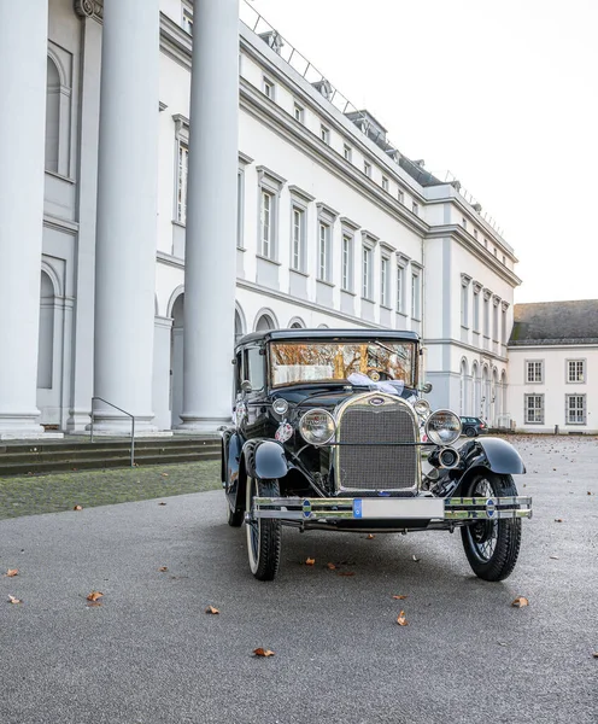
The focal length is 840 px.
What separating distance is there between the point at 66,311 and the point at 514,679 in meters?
17.5

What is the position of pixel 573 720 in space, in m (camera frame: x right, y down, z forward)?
(1.07, 1.39, 3.27)

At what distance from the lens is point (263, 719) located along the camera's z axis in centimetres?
324

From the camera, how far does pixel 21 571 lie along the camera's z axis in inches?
237

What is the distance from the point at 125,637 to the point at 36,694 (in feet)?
2.96

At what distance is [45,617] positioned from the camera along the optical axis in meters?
4.75

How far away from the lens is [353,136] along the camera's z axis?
37.2 m

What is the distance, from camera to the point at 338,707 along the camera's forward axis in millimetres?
3383

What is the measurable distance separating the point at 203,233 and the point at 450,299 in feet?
94.2

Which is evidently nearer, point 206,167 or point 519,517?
point 519,517

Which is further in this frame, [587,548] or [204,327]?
[204,327]

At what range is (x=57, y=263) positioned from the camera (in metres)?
19.7

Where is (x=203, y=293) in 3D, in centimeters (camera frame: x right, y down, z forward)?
(-223, -158, 1958)

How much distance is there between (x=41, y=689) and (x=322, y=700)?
1179 millimetres

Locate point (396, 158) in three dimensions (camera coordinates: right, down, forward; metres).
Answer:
(5.55, -11.62, 48.19)

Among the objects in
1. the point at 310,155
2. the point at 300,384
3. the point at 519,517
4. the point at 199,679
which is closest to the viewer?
the point at 199,679

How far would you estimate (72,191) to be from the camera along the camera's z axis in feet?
66.4

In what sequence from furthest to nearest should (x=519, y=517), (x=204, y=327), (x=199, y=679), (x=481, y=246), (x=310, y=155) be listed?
1. (x=481, y=246)
2. (x=310, y=155)
3. (x=204, y=327)
4. (x=519, y=517)
5. (x=199, y=679)

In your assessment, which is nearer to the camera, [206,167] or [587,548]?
[587,548]

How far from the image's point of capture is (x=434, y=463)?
253 inches

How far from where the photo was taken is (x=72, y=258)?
20.0 m

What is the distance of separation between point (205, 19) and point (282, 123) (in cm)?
997

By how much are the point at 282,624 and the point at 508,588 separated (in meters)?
1.83
